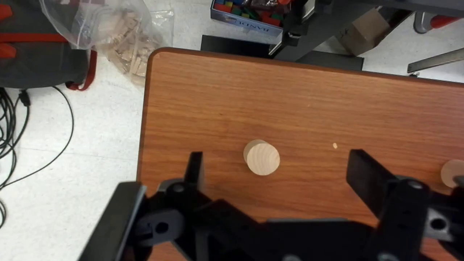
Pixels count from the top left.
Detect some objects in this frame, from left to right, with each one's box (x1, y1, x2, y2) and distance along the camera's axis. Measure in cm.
1. clear plastic bag: [40, 0, 174, 86]; 96.6 cm
2. box of colorful blocks: [211, 0, 283, 36]; 96.8 cm
3. wooden cylinder: [244, 140, 280, 175]; 24.3 cm
4. brown cardboard box: [336, 7, 412, 56]; 87.4 cm

